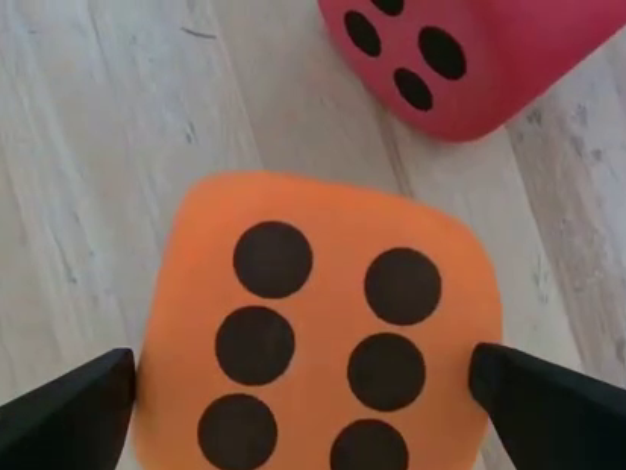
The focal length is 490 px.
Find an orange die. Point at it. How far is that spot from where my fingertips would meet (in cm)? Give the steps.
Where the fingertips would meet: at (307, 363), depth: about 11.0 cm
Orange die: at (309, 422), depth: about 10.0 cm
Ahead = object depth - fingertip depth = 10.0 - 11.0 = -1.0 cm
Right of the fingertips: about 0.0 cm
Down from the fingertips: about 1.0 cm
Total distance = sqrt(ahead^2 + right^2 + down^2) = sqrt((-1.0)^2 + 0.0^2 + 1.0^2) = 1.4 cm
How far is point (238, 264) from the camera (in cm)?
10.2
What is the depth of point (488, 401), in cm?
10.5
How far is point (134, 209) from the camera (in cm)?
18.2
